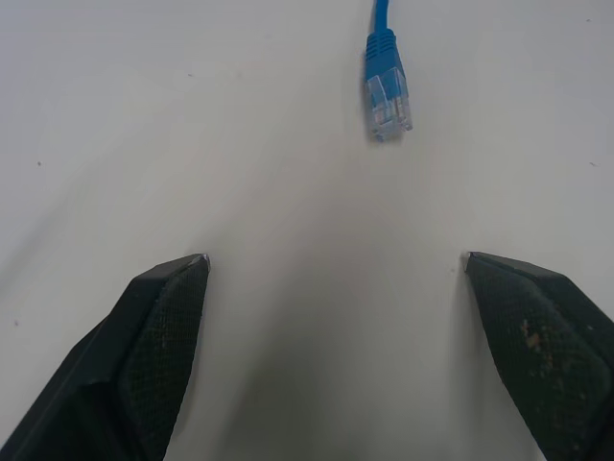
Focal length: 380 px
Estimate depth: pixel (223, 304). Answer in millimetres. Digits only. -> 100
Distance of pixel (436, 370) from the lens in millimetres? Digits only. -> 93
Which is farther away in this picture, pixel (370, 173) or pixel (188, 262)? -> pixel (370, 173)
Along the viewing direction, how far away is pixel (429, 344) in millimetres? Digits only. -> 95
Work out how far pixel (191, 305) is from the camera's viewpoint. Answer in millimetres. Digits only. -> 85
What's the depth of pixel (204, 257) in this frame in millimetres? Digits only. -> 95
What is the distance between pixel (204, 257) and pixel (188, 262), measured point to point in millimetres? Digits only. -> 8
